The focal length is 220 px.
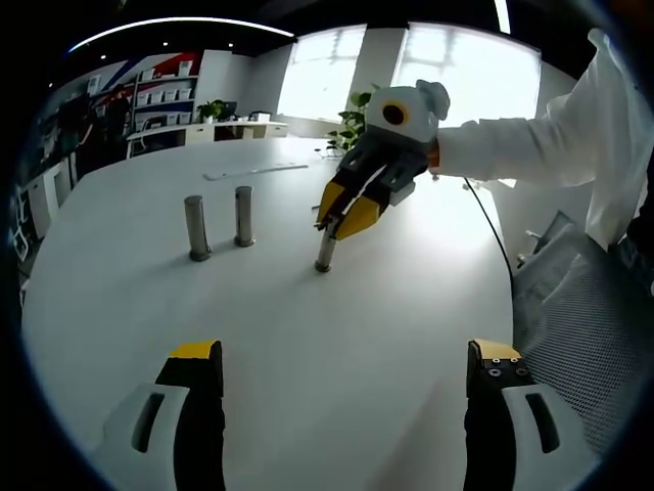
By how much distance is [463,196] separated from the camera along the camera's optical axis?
2.666 ft

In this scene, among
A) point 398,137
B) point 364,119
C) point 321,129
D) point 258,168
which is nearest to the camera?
point 398,137

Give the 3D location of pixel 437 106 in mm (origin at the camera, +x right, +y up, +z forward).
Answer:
(99, 146, 169)

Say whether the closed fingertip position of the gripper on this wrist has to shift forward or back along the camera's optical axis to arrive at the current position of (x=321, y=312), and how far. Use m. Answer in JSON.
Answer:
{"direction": "forward", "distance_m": 0.063}

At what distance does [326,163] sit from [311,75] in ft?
11.446

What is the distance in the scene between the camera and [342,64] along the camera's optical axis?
2420 millimetres

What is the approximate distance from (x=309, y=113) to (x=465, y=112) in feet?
8.117

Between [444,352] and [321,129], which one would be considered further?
[321,129]

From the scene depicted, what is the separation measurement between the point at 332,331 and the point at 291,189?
0.313m

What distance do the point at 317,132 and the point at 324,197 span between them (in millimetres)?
3482

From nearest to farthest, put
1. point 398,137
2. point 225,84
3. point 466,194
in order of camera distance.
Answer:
1. point 398,137
2. point 466,194
3. point 225,84

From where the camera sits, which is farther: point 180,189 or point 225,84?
point 225,84

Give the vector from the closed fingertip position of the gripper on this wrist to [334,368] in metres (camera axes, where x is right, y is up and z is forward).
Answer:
(-0.008, -0.025, 0.022)

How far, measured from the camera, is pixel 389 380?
13.6 centimetres

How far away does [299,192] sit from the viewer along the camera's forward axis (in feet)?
1.305

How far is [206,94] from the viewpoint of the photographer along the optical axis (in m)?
3.208

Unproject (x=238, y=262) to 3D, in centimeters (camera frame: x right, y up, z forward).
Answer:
(-10.4, -1.2, 20.5)

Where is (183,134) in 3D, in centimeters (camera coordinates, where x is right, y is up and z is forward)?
(-194.8, 143.5, 187.4)

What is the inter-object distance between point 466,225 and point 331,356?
484 millimetres

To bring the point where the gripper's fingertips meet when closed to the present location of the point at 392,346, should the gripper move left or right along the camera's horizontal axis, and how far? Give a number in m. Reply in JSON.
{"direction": "right", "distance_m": 0.040}

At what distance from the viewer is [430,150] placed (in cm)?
23.5

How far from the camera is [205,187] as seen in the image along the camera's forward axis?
34.4cm

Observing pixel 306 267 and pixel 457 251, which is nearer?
pixel 306 267

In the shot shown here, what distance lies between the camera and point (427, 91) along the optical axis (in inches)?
6.53

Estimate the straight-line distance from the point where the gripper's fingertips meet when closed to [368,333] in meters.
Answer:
0.059

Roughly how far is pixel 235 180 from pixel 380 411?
0.451 metres

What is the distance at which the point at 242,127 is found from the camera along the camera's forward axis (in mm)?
2959
